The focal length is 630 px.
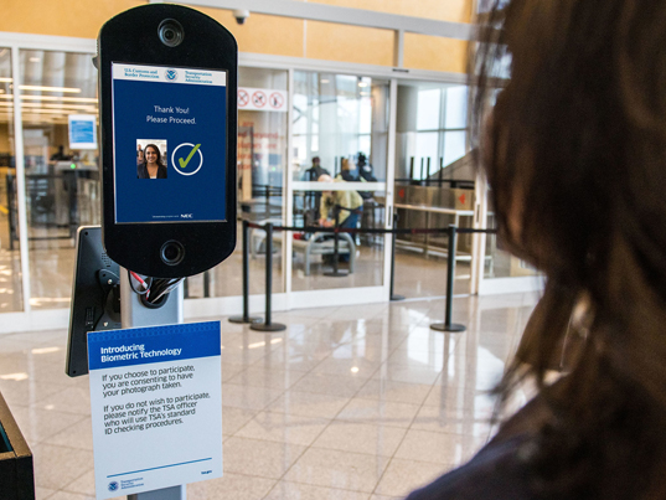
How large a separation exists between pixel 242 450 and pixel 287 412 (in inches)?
22.5

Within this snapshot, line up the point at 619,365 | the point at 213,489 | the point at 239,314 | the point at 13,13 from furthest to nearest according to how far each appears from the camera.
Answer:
the point at 239,314, the point at 13,13, the point at 213,489, the point at 619,365

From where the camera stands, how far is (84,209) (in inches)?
246

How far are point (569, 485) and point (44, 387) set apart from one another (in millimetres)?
4186

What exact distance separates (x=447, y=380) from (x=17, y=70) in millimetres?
4294

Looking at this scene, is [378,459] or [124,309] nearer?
[124,309]

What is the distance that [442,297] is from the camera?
7441 mm

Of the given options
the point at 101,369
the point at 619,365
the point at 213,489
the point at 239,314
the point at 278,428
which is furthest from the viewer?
the point at 239,314

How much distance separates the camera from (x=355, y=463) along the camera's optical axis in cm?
314

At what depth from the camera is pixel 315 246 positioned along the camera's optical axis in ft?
23.4

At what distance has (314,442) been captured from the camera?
11.0 feet

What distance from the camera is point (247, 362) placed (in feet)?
15.4

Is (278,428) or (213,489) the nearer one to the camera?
(213,489)

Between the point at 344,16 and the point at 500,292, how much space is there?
3.74 m

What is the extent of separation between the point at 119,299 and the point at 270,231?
4379 millimetres

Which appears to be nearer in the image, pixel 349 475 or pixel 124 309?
pixel 124 309

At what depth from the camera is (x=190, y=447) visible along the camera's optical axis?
0.99 metres

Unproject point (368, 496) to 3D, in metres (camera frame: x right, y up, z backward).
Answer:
(0.16, -1.10, -2.82)

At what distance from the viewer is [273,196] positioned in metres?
6.52

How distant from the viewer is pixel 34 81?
5305 millimetres

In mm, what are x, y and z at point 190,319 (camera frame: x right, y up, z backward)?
(-1374, -669, -5988)

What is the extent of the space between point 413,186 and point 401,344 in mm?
4361

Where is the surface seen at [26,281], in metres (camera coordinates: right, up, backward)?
(-2.68, -0.27, -5.36)
